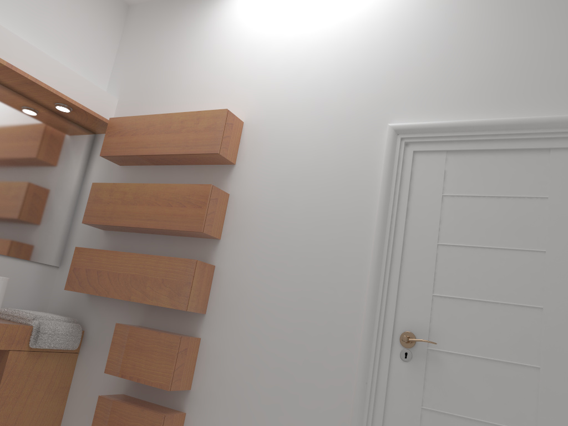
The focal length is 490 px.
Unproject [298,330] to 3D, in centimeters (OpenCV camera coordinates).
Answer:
(7, 53, 219)

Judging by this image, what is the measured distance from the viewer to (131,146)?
2.79 m

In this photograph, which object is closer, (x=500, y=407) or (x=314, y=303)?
(x=500, y=407)

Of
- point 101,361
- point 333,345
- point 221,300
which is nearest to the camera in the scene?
point 333,345

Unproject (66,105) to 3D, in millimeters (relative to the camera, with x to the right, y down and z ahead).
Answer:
(-1237, -614, 2801)

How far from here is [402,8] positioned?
7.90 ft

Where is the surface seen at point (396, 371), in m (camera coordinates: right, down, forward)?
(0.45, 0.63, 1.95)

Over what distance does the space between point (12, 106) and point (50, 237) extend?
2.56 ft

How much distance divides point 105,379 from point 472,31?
251cm

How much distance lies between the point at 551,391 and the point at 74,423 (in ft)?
7.58

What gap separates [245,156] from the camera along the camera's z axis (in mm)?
2604

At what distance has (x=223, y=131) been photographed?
2.51 metres

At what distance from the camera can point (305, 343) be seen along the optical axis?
85.1 inches

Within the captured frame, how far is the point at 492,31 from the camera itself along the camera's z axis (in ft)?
7.09

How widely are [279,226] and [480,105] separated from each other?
1046 mm

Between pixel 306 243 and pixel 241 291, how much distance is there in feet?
1.33

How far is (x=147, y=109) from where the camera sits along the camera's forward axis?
3.06 m

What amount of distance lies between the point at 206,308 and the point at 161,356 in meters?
0.31

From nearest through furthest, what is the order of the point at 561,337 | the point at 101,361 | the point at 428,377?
the point at 561,337 < the point at 428,377 < the point at 101,361

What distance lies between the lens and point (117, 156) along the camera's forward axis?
284cm

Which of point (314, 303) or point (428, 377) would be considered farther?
point (314, 303)

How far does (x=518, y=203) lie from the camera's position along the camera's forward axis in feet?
6.29

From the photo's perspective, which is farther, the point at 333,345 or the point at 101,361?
the point at 101,361
